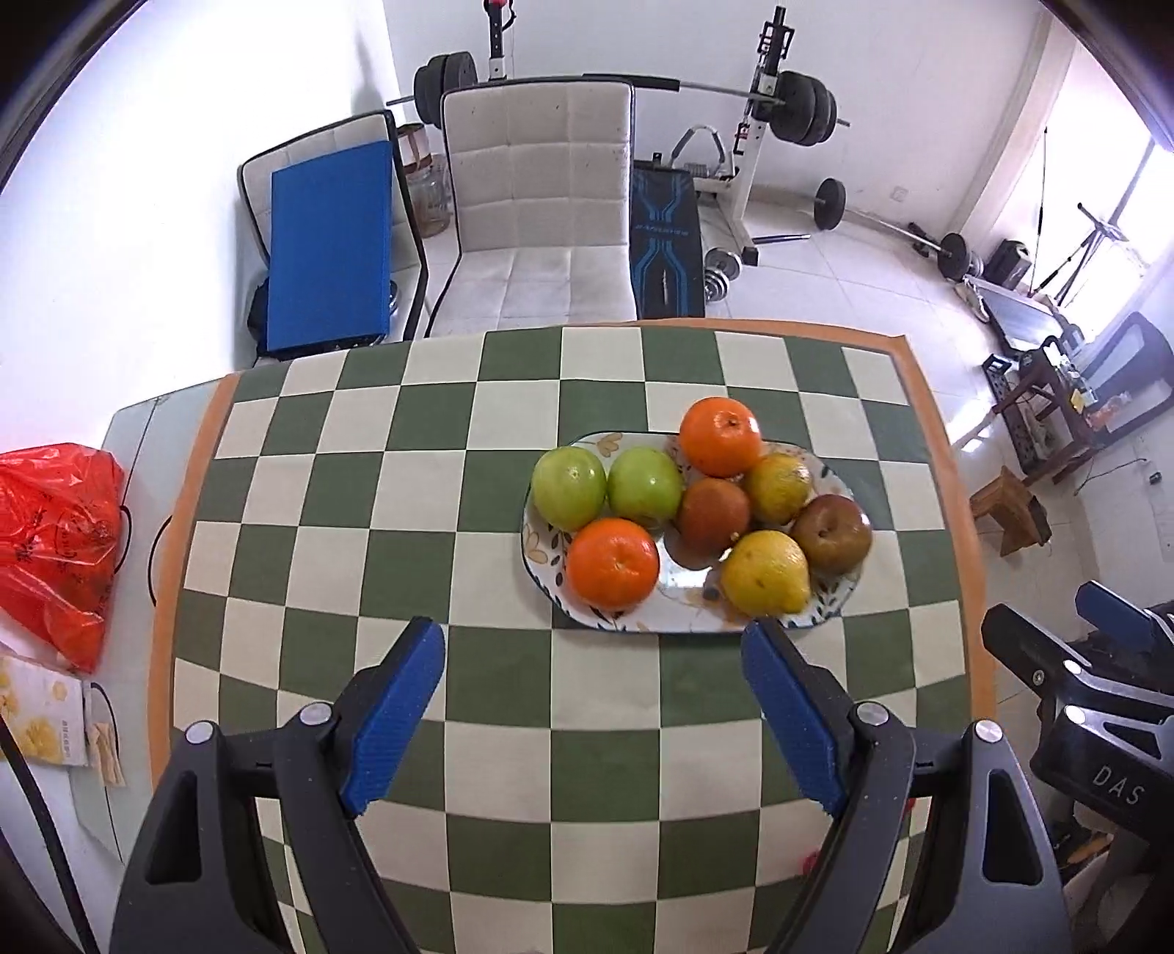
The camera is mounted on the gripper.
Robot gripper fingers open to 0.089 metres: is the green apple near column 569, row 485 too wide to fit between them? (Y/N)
N

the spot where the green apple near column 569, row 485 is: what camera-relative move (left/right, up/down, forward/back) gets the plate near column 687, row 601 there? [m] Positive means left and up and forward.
(0.085, 0.084, -0.019)

